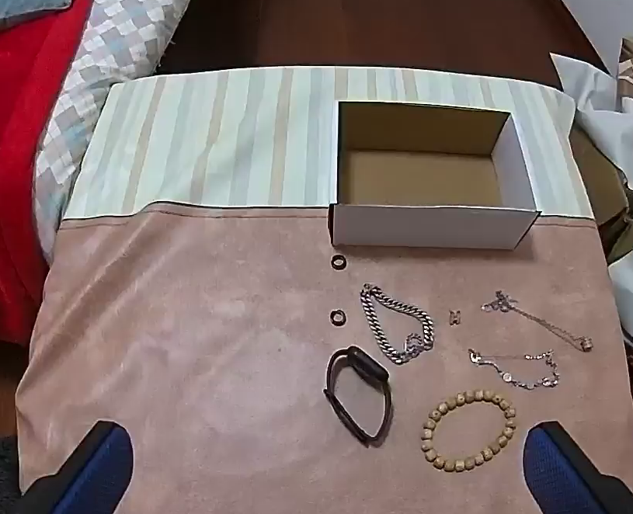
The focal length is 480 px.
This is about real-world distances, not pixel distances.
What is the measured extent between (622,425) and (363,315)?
0.266m

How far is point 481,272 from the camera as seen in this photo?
1.397 ft

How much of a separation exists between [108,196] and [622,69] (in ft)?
3.414

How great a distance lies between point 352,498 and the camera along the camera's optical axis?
0.338 metres

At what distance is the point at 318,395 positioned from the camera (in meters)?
0.377

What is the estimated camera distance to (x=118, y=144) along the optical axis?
50.5 cm

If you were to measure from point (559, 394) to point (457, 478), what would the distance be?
0.394 feet

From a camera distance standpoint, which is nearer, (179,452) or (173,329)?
(179,452)

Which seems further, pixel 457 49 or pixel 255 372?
pixel 457 49

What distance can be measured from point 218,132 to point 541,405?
42.8 cm

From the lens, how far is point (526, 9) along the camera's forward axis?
1.365 m

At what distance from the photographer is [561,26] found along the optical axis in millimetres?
1299

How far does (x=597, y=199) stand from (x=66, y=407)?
3.058ft

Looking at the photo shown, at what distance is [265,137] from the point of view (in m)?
0.498

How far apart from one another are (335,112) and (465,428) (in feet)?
0.982

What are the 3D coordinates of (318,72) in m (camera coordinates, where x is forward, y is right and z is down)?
(0.548, 0.001, -0.224)

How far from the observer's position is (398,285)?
42.2cm

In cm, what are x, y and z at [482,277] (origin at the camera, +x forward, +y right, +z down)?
(42.4, 15.4, 1.8)

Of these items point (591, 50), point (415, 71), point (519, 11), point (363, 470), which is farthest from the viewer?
point (519, 11)

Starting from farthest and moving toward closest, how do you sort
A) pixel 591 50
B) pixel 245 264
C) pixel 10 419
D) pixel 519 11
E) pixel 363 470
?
pixel 519 11 > pixel 591 50 > pixel 10 419 > pixel 245 264 > pixel 363 470

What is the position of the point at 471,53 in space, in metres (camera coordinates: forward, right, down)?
(1.233, 0.441, -0.589)

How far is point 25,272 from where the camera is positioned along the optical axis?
0.488m

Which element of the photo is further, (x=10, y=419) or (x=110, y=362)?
(x=10, y=419)
